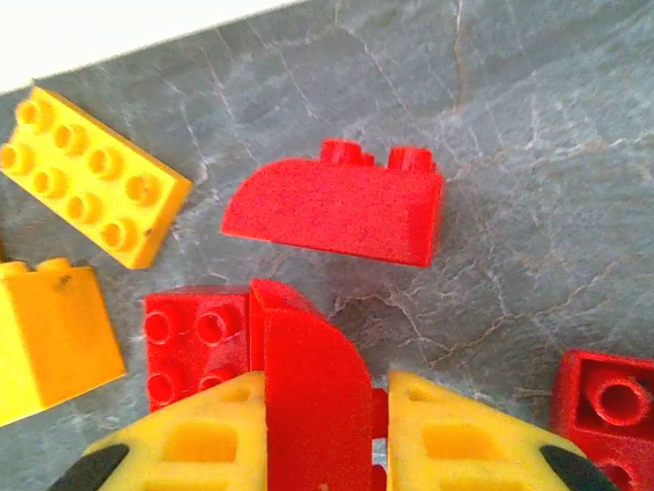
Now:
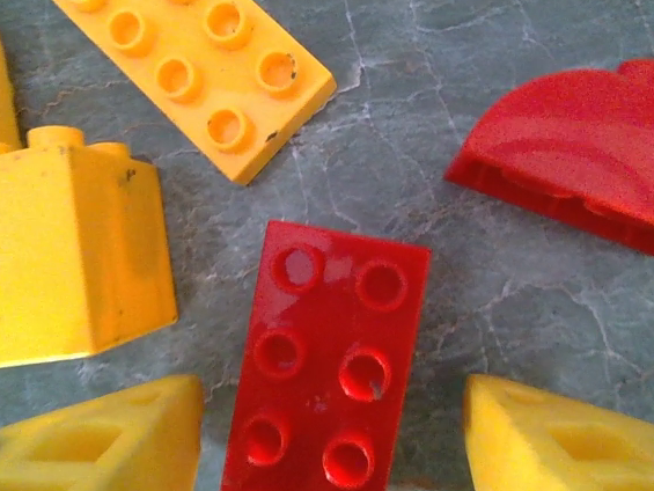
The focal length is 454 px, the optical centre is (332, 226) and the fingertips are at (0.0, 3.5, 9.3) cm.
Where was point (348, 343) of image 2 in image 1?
[200, 373]
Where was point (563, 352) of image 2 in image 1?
[387, 345]
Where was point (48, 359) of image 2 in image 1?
[15, 419]
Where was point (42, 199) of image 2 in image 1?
out of view
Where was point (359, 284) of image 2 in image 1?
[198, 330]
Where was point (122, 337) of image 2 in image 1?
[69, 394]
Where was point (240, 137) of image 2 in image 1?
[123, 240]
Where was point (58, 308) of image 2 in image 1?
[16, 384]
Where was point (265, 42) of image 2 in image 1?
[127, 171]
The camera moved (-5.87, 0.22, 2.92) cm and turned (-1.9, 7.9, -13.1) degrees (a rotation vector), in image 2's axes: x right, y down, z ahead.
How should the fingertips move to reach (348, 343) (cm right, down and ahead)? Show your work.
Same point in image 1: (200, 373)
Lens distortion: small
Corrected for the turn = (200, 373) rotated by (1.9, -7.9, 13.1) degrees = (101, 322)
Disparity in x = 101 − 348 = -247 px
Pixels from centre = 101 − 332 = -231 px
Depth = (focal length × move right − pixels from centre × move ahead) ÷ disparity = (454 × (-5.87) − (-231) × 2.92) ÷ (-247) = (-2664.98 − (-674.52)) ÷ (-247) = -1990.46 ÷ (-247) = 8.1 cm
Right of the camera = (x − centre x) × depth ÷ focal length = (348 − 332) × 8.1 ÷ 454 = 0.3 cm
Down from the camera = (y − centre y) × depth ÷ focal length = (343 − 226) × 8.1 ÷ 454 = 2.1 cm
Offset = (right, down, depth) − fingertips = (0.3, 2.1, 8.1) − (0.0, 3.5, 9.3) = (0.3, -1.4, -1.2) cm
Between the fingers? no
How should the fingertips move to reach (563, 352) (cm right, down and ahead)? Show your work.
Same point in image 1: (387, 345)
Lens distortion: small
Corrected for the turn = (387, 345) rotated by (1.9, -7.9, 13.1) degrees = (298, 331)
Disparity in x = 298 − 563 = -265 px
Pixels from centre = 298 − 332 = -34 px
Depth = (focal length × move right − pixels from centre × move ahead) ÷ disparity = (454 × (-5.87) − (-34) × 2.92) ÷ (-265) = (-2664.98 − (-99.28)) ÷ (-265) = -2565.7 ÷ (-265) = 9.7 cm
Right of the camera = (x − centre x) × depth ÷ focal length = (563 − 332) × 9.7 ÷ 454 = 4.9 cm
Down from the camera = (y − centre y) × depth ÷ focal length = (352 − 226) × 9.7 ÷ 454 = 2.7 cm
Offset = (right, down, depth) − fingertips = (4.9, 2.7, 9.7) − (0.0, 3.5, 9.3) = (4.9, -0.8, 0.4) cm
Between the fingers? maybe
